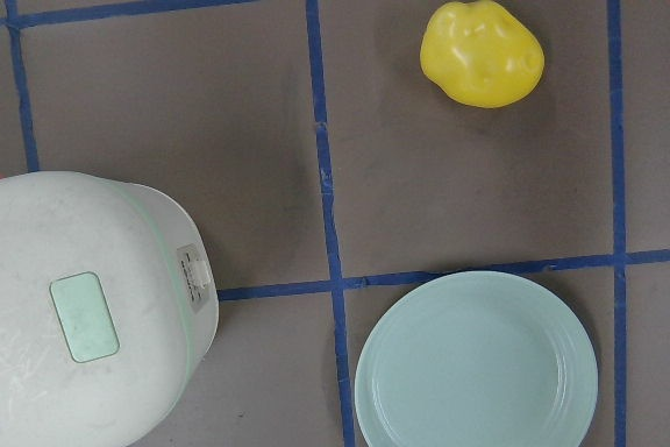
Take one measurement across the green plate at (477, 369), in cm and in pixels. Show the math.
Actual span ≈ 20.1 cm
Opposite edges: (364, 435), (586, 335)
Apparent span = sqrt((586 - 364)^2 + (435 - 335)^2) = 243 px
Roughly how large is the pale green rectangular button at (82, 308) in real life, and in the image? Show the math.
Actual span ≈ 4.5 cm
Opposite edges: (72, 275), (97, 358)
Apparent span = sqrt((97 - 72)^2 + (358 - 275)^2) = 87 px
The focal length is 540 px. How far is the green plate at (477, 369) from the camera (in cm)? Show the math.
Distance = focal length * actual span / apparent span = 540 * 20.1 / 243 = 44.7 cm
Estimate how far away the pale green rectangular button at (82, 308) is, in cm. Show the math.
Distance = focal length * actual span / apparent span = 540 * 4.5 / 87 = 27.9 cm
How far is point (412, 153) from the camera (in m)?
0.443
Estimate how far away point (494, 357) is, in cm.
46.0
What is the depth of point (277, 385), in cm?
47.5
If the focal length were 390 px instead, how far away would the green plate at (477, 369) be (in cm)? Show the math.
Distance = focal length * actual span / apparent span = 390 * 20.1 / 243 = 32.3 cm
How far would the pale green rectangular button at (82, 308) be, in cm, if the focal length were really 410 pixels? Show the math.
Distance = focal length * actual span / apparent span = 410 * 4.5 / 87 = 21.2 cm
